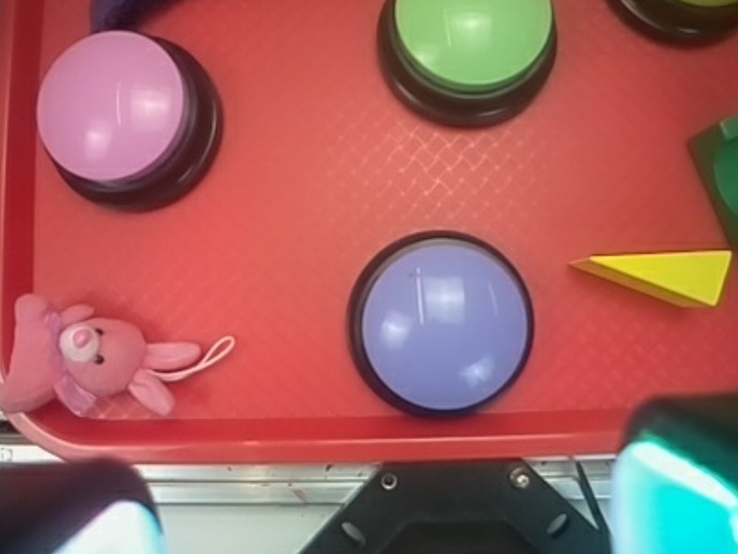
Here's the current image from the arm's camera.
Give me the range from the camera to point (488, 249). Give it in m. 0.276 meters or so.
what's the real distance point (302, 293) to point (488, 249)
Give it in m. I'd say 0.092 meters.
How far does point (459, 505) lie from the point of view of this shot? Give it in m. I'd estimate 0.275 meters.
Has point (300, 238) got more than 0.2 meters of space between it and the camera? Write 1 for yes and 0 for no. 1
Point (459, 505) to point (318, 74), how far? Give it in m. roughly 0.220 meters
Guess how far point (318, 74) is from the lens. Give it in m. Looks like 0.304 meters.
